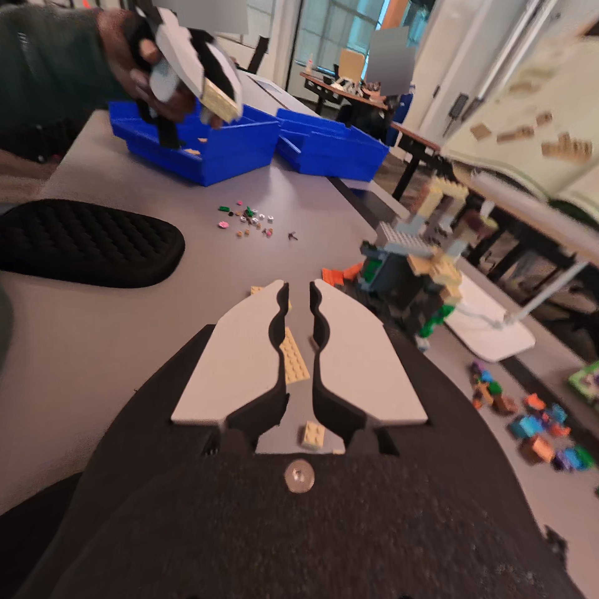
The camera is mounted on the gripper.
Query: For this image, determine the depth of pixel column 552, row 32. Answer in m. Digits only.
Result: 3.37
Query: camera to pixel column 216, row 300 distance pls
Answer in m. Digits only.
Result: 0.29
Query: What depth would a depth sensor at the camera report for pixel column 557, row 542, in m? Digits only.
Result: 0.21
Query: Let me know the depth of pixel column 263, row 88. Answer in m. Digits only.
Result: 1.28
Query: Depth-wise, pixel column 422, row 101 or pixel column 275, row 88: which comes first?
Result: pixel column 275, row 88
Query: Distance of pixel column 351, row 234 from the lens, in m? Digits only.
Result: 0.51
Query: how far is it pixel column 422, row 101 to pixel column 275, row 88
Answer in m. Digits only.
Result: 4.61
